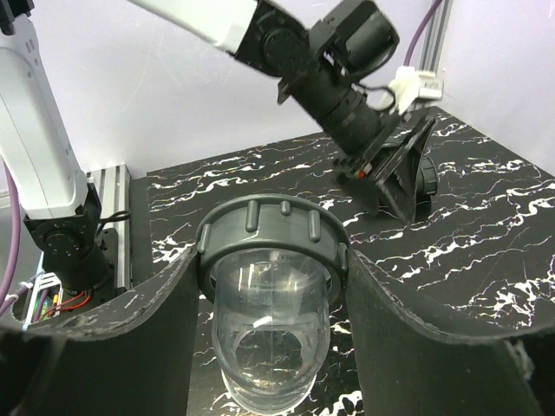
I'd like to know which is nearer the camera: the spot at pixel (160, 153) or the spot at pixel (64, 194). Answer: The spot at pixel (64, 194)
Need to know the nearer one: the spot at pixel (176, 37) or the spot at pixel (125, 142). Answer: The spot at pixel (176, 37)
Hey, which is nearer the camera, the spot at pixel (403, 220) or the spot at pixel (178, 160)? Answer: The spot at pixel (403, 220)
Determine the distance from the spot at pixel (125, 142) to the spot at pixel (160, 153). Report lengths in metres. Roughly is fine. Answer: 0.07 m
